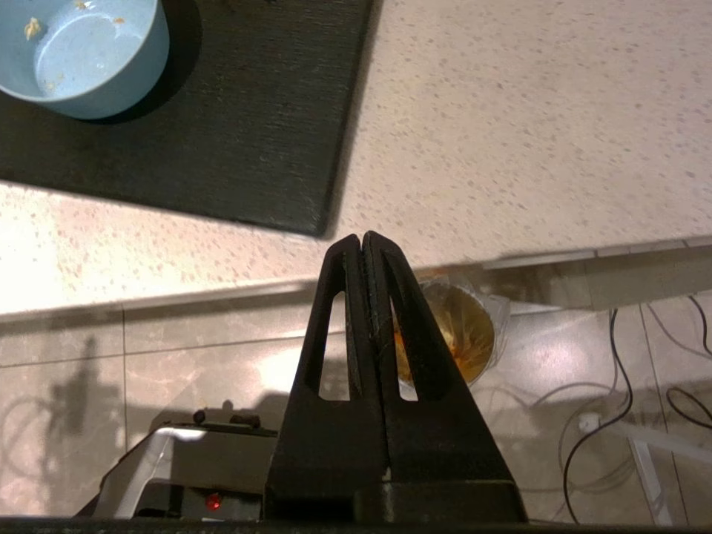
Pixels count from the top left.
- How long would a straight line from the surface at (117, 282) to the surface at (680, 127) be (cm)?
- ~37 centimetres
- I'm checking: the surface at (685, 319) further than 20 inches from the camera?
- yes
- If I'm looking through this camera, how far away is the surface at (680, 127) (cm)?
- Roughly 31 centimetres.
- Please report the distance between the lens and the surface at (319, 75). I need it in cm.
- 32 centimetres, roughly.
